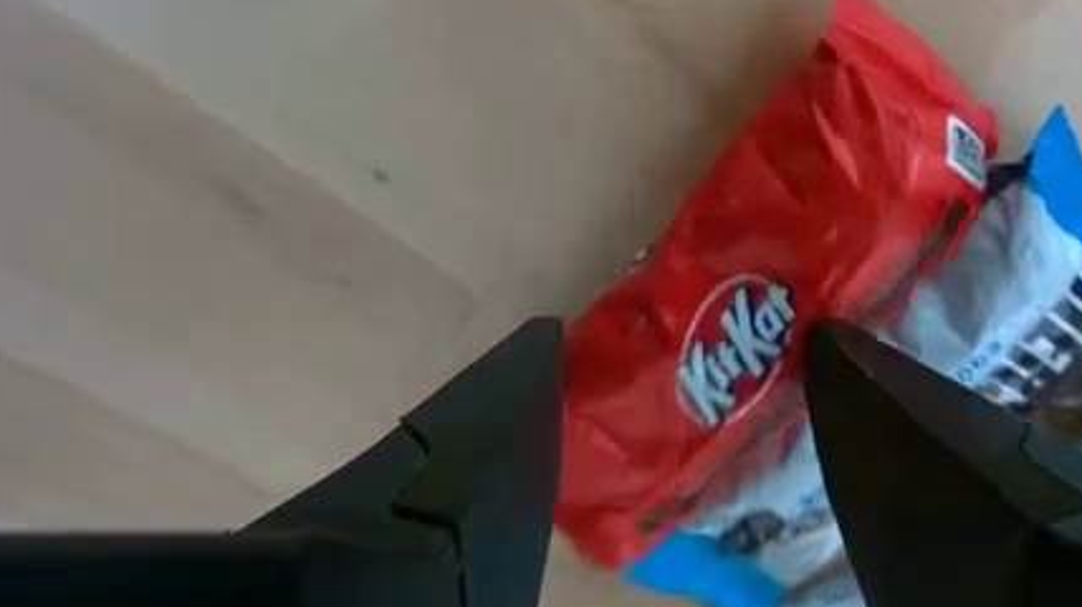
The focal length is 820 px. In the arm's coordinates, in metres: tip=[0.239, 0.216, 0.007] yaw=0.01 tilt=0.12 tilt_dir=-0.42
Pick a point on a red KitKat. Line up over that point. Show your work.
Red KitKat: at (767, 322)
Going straight down, the gripper lands at: (710, 365)
Gap right in the picture ~ 0.006 m
Gap up in the picture ~ 0.008 m
Picture right, in the arm's axes = (cos(yaw), sin(yaw)) = (cos(0.01), sin(0.01)) = (1.000, 0.010)
Picture up, in the arm's axes = (-sin(yaw), cos(yaw)) = (-0.010, 1.000)
Move = gap right * picture right + gap up * picture up = 0.006 * (1.000, 0.010) + 0.008 * (-0.010, 1.000) = (0.006, 0.008) m
Target = tip + move = (0.239, 0.216) + (0.006, 0.008) = (0.245, 0.224) m
Length of the move = sqrt(0.006**2 + 0.008**2) = 0.010 m
Lined up before the move (within 0.02 m)? 0.010 < 0.02, so yes
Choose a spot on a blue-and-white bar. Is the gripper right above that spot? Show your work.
Blue-and-white bar: at (1035, 292)
Going straight down, the gripper lands at: (710, 365)
Gap right in the picture ~ 0.041 m
Gap up in the picture ~ 0.011 m
Picture right, in the arm's axes = (cos(yaw), sin(yaw)) = (cos(0.01), sin(0.01)) = (1.000, 0.010)
Picture up, in the arm's axes = (-sin(yaw), cos(yaw)) = (-0.010, 1.000)
Move = gap right * picture right + gap up * picture up = 0.041 * (1.000, 0.010) + 0.011 * (-0.010, 1.000) = (0.041, 0.011) m
Target = tip + move = (0.239, 0.216) + (0.041, 0.011) = (0.280, 0.227) m
Length of the move = sqrt(0.041**2 + 0.011**2) = 0.042 m
Lined up (within 0.02 m)? 0.042 >= 0.02, so no
